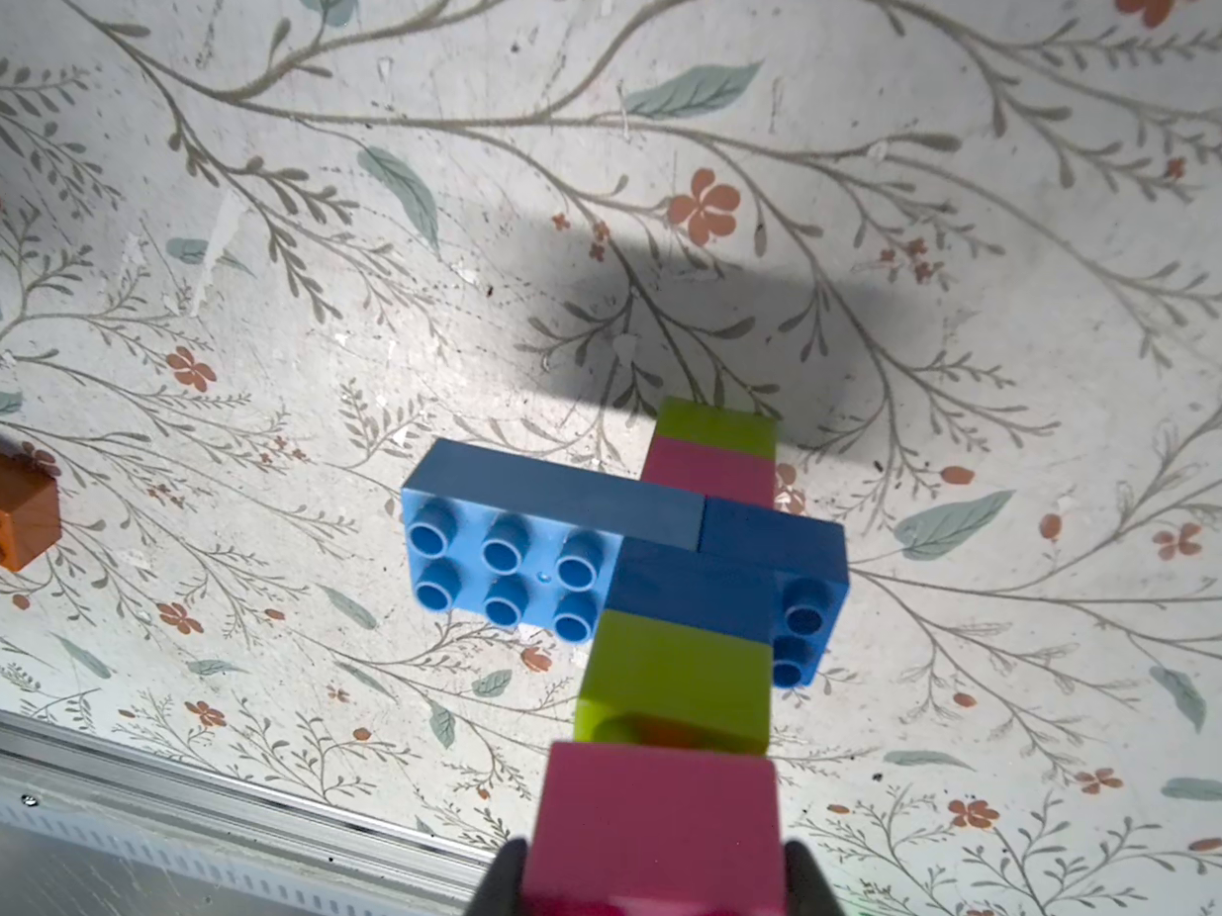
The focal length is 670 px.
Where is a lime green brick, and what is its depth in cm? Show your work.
Location: (673, 687)
Endpoints: (585, 674), (770, 689)
Size in pixels = √((770 - 585)² + (689 - 674)²) = 186 px
True size ≈ 3.2 cm
Depth = focal length · true size / size in pixels = 670 · 3.2 / 186 = 11.5 cm
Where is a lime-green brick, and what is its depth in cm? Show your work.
Location: (693, 423)
Endpoints: (658, 415), (776, 439)
Size in pixels = √((776 - 658)² + (439 - 415)²) = 120 px
True size ≈ 3.2 cm
Depth = focal length · true size / size in pixels = 670 · 3.2 / 120 = 17.9 cm
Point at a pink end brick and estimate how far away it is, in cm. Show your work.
Location: (653, 889)
Endpoints: (521, 882), (784, 906)
Size in pixels = √((784 - 521)² + (906 - 882)²) = 264 px
True size ≈ 3.2 cm
Depth = focal length · true size / size in pixels = 670 · 3.2 / 264 = 8.1 cm
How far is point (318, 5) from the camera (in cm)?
14.4
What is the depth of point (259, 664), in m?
0.285
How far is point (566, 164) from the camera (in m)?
0.154
